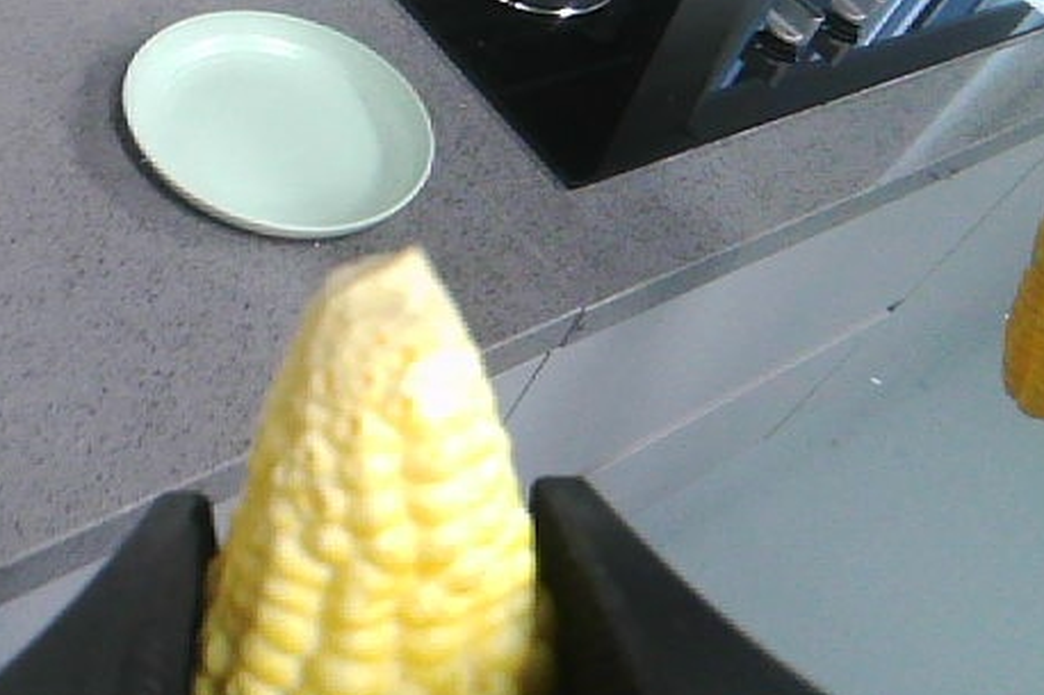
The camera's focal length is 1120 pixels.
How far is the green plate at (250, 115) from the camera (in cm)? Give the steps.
Actual size ≈ 19.5 cm
Opposite edges: (126, 74), (426, 174)
Size in pixels = sqrt((426 - 126)^2 + (174 - 74)^2) = 316 px
Depth = focal length * actual size / size in pixels = 1120 * 19.5 / 316 = 69.1 cm
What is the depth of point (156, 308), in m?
0.607
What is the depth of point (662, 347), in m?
0.888
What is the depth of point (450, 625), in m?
0.101
